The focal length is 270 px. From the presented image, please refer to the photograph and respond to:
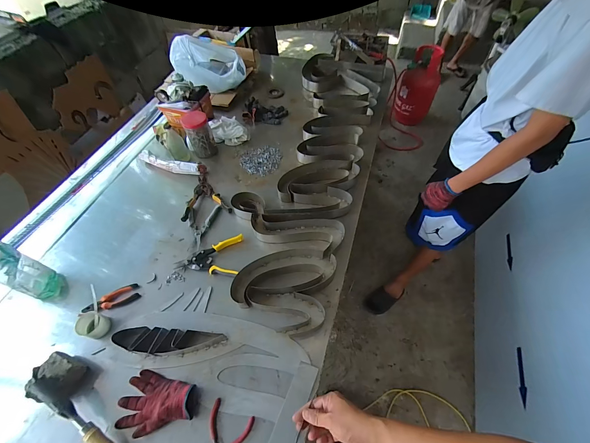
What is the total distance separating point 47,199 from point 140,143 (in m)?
0.422

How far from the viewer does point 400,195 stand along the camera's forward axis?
1928 millimetres

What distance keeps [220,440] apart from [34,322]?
0.742m

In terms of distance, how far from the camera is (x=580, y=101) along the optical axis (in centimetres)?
55.0

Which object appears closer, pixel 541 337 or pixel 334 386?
pixel 541 337

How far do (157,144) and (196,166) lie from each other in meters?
0.329

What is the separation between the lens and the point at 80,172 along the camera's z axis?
1.180 m

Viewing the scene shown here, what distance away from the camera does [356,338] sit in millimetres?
1413

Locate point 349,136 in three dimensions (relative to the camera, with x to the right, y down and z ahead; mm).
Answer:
(235, -365, 1149)

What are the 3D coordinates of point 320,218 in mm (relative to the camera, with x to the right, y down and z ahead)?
(89, -11, 935)

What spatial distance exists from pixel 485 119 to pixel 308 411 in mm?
864

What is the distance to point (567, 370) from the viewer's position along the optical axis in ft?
3.158

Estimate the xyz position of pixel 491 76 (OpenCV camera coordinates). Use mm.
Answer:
(557, -410, 759)

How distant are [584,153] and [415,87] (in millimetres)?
1330

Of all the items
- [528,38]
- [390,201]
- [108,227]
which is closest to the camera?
[528,38]

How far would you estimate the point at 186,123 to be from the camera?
1.066 m

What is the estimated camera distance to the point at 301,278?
0.819 metres

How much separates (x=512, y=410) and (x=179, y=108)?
72.50 inches

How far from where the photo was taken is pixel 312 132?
118.1 centimetres

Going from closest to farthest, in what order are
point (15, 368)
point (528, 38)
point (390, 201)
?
point (528, 38) → point (15, 368) → point (390, 201)

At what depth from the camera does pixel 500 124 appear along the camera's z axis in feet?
2.416

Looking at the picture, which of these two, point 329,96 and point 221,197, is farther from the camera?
point 329,96

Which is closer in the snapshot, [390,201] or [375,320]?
[375,320]
